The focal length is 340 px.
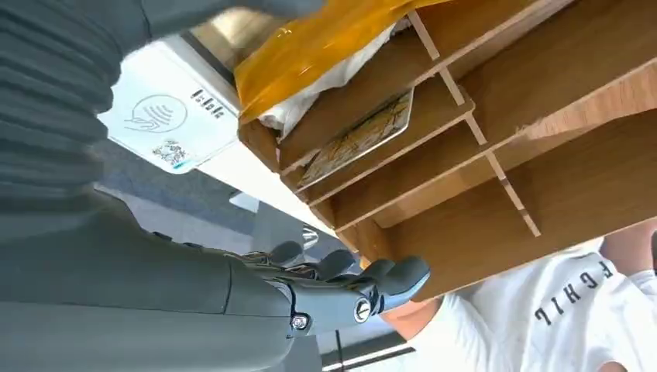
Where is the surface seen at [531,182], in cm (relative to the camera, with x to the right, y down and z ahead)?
(13.7, -0.4, 22.6)

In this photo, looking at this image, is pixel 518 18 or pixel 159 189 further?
pixel 159 189

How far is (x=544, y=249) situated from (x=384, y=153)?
11.9cm

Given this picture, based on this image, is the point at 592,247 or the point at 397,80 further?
the point at 592,247

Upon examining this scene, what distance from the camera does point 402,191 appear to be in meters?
0.20

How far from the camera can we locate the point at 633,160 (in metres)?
0.20

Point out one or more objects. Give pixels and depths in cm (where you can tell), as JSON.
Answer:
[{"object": "yellow film", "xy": [325, 43]}, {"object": "patterned card", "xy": [357, 140], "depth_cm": 15.9}, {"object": "white card reader", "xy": [166, 116], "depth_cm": 21.2}]

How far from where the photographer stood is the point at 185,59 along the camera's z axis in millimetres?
189

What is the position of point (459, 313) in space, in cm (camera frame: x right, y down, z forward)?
(24.6, 23.8, 63.2)

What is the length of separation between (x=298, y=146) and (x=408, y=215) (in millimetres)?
121

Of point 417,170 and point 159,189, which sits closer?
point 417,170

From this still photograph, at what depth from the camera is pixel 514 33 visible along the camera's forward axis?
181 millimetres

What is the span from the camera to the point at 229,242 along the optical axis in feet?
6.50

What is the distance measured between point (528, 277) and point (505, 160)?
0.57 meters

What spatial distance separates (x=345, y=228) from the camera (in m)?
0.21

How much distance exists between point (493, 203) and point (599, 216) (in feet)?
0.20

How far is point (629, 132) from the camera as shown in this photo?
20.3cm

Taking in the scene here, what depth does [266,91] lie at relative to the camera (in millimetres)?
176
